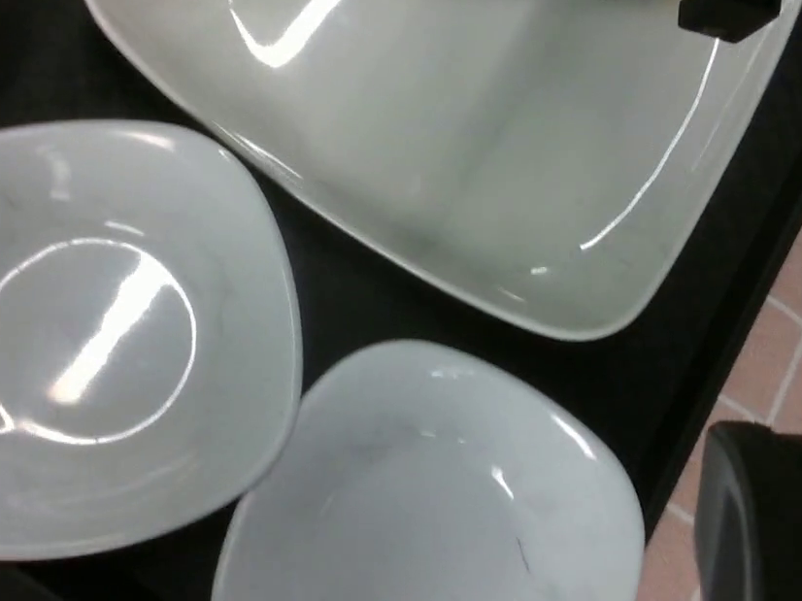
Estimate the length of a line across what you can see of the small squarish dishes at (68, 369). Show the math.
Physical size ~ 13.0 cm
Opposite edges: (42, 124), (89, 553)
Size in the image = sqrt((89 - 42)**2 + (553 - 124)**2) = 432 px
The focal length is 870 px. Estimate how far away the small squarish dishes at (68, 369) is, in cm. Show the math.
Depth = focal length * physical size / size in the image = 870 * 13.0 / 432 = 26.2 cm
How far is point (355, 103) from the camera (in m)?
0.328
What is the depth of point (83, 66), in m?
0.309
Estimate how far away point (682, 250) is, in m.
0.356
